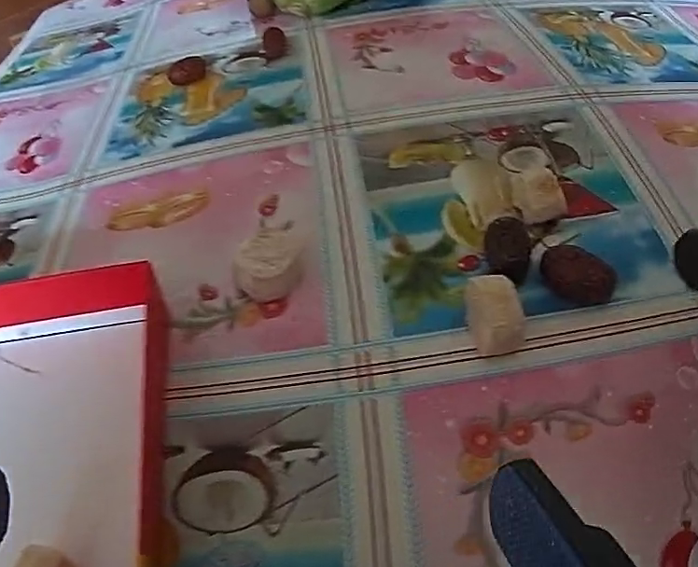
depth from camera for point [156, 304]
7.7 in.
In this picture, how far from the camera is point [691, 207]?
8.9 in.
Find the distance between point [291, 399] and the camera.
7.4 in.
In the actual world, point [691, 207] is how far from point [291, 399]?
7.6 in.
